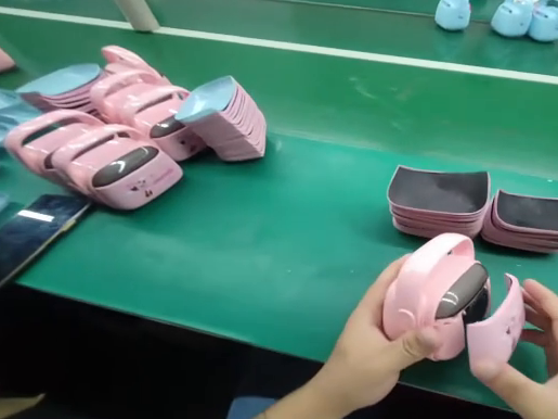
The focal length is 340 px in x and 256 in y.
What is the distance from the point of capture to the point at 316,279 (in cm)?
38.3

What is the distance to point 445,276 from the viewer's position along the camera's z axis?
25.3cm

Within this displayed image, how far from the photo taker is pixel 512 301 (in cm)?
22.7

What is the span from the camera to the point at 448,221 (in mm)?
327

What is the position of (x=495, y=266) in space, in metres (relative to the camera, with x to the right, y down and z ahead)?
(0.250, 0.090, 0.349)

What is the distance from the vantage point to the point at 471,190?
324mm

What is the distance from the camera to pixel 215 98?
49.0 centimetres

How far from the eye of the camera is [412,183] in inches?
13.85

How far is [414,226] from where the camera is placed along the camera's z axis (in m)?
0.361

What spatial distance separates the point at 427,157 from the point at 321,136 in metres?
0.184

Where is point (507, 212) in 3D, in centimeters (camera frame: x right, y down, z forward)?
(25.7, 0.5, 33.4)

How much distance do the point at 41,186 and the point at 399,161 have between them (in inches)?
19.68

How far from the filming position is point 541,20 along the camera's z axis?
27.13 inches

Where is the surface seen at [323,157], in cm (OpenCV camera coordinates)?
(7.2, -10.9, 53.8)

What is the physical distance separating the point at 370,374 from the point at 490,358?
89mm

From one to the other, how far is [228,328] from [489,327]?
0.859 ft
